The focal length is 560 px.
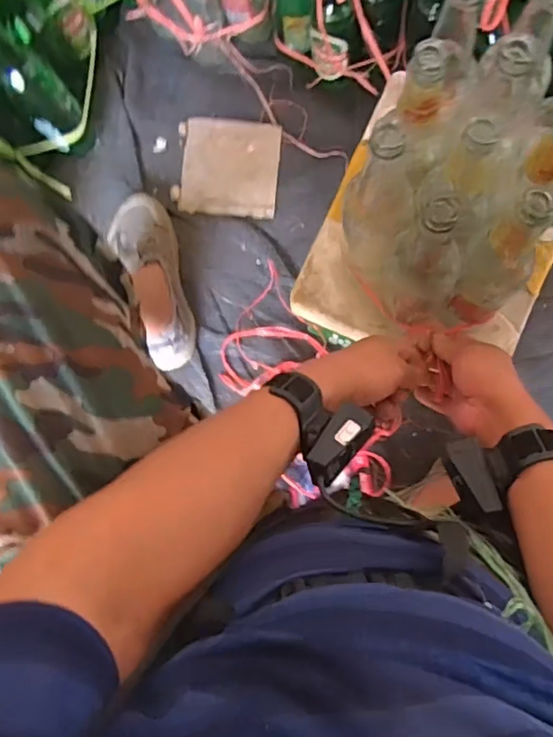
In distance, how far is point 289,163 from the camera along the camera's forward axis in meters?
0.930

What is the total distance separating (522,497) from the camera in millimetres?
425

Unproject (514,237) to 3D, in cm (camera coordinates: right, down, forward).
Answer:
(18.7, -10.2, 42.4)

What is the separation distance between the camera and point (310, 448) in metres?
0.440

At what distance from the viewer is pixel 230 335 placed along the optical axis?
2.943 feet

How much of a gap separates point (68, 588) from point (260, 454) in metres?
0.152

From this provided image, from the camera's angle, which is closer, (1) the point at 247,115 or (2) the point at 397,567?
(2) the point at 397,567

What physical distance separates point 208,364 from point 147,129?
0.408 m

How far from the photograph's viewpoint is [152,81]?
0.979 metres

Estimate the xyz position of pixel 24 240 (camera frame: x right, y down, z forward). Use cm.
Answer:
(-16.0, -8.2, 38.9)

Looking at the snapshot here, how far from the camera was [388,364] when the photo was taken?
1.675 ft

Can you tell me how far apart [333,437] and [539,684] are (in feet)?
0.763

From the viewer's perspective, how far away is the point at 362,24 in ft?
2.657

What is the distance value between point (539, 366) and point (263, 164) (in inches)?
21.97

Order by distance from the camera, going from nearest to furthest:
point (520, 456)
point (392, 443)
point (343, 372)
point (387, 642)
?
point (387, 642), point (520, 456), point (343, 372), point (392, 443)

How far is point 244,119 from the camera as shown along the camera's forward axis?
3.119ft

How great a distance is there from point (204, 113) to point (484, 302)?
2.144 feet

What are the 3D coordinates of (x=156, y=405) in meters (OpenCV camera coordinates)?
(-0.089, 0.029, 0.440)

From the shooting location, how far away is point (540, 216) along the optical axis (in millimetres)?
395

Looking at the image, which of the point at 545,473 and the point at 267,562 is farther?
the point at 545,473

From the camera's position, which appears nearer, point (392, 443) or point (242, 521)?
point (242, 521)

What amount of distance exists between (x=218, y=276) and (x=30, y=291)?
551 millimetres

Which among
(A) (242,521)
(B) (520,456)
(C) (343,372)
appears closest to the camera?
(A) (242,521)
